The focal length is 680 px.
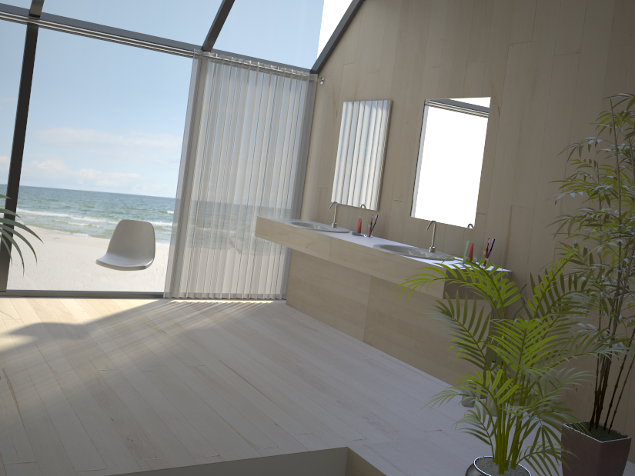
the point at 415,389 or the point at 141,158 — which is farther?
the point at 141,158

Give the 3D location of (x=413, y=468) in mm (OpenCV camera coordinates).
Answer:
(416, 995, 3068)

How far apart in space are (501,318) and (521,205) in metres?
0.69

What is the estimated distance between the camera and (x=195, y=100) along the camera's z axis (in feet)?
18.1

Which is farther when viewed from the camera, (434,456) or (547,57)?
(547,57)

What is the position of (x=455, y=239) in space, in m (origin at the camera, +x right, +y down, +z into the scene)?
(0.92, 0.01, 4.60)

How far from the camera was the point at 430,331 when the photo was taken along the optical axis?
15.0 feet

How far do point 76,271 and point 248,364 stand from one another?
39.6 feet

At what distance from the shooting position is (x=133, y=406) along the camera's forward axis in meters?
3.34

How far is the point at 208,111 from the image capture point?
18.4 feet

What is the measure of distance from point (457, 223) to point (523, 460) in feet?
5.58

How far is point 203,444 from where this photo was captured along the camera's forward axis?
3015 millimetres

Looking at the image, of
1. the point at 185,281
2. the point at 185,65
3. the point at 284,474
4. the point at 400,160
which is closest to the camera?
the point at 284,474

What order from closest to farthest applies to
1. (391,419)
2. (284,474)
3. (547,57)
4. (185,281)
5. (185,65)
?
(284,474)
(391,419)
(547,57)
(185,281)
(185,65)

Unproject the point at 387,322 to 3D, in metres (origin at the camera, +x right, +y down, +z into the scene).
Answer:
(0.50, 0.60, 4.96)

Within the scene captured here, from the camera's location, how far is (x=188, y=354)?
4.30 metres

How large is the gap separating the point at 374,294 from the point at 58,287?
1183cm

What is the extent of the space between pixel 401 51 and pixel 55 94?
11.4m

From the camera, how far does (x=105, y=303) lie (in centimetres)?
534

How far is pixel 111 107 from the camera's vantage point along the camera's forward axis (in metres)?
15.0

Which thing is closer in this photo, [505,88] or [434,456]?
[434,456]

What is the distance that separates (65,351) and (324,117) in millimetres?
3101

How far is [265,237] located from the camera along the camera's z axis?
19.0ft
